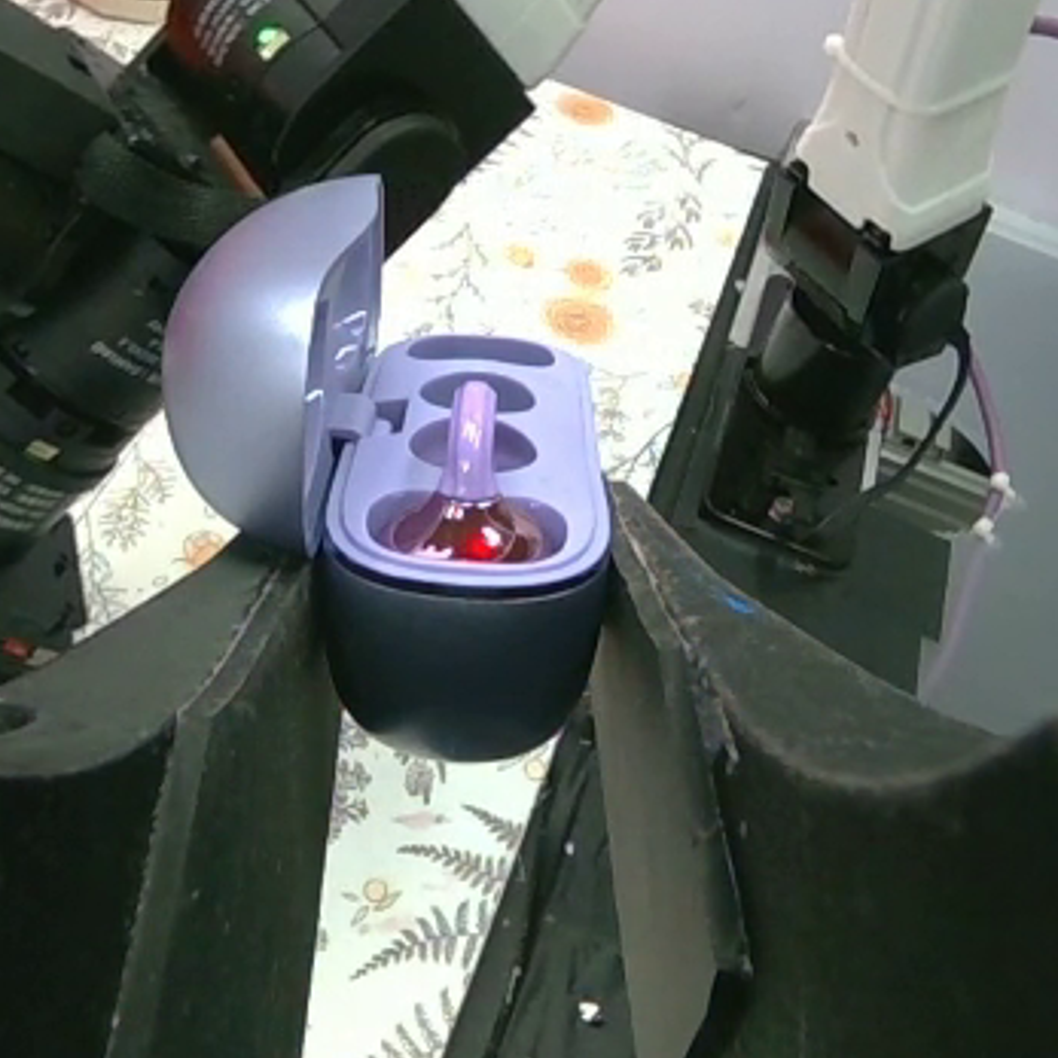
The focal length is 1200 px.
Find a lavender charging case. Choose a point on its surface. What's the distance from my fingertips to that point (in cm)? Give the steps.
Where the fingertips would meet: at (468, 500), depth ~ 14.9 cm
Lavender charging case: at (309, 434), depth ~ 10.7 cm
Ahead = object depth - fingertip depth = 10.7 - 14.9 = -4.2 cm
Right of the fingertips ~ -1.4 cm
Down from the fingertips ~ -1.1 cm
Straight-line distance = sqrt(ahead**2 + right**2 + down**2) = sqrt((-4.2)**2 + (-1.4)**2 + (-1.1)**2) = 4.6 cm
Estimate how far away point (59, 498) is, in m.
0.31
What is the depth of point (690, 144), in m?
0.78
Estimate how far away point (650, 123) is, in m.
0.79
